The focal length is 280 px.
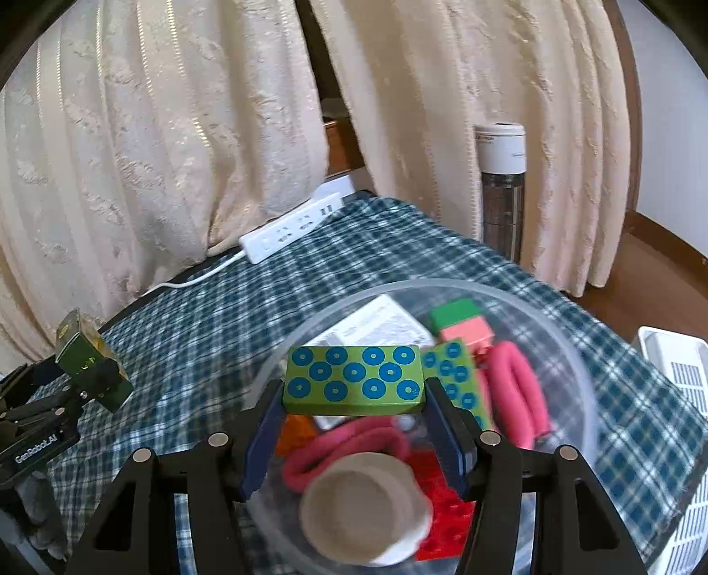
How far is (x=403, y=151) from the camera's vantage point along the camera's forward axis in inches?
19.83

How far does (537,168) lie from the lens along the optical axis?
1.930 feet

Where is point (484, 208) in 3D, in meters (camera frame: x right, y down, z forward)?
(0.269, -0.168, 0.520)

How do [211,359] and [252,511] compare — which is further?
[211,359]

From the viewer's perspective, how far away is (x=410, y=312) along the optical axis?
21.4 centimetres

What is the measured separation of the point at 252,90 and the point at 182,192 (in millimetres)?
195

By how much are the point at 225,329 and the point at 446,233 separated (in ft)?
0.988

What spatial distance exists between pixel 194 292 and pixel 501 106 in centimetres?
82.9

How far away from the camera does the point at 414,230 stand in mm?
374

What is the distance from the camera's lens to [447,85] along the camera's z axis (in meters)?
0.349

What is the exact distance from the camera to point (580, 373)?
0.122 meters

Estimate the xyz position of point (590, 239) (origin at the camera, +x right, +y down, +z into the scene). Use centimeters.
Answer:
(95.8, -22.2, 82.6)

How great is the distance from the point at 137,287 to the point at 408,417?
57.3 cm

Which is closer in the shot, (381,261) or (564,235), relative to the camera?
(381,261)

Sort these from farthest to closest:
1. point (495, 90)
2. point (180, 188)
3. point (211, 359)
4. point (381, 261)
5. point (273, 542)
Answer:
point (495, 90), point (180, 188), point (381, 261), point (211, 359), point (273, 542)

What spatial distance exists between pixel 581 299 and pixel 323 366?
1.428 metres

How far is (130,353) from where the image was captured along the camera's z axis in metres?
0.330

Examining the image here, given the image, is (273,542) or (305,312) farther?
(305,312)

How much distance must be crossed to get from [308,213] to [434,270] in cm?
24.8

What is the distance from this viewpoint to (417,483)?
0.109 m

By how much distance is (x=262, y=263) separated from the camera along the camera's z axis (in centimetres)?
41.7

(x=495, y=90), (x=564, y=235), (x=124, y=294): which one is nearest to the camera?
(x=124, y=294)

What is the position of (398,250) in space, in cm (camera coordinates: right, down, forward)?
(5.5, -4.6, 34.1)
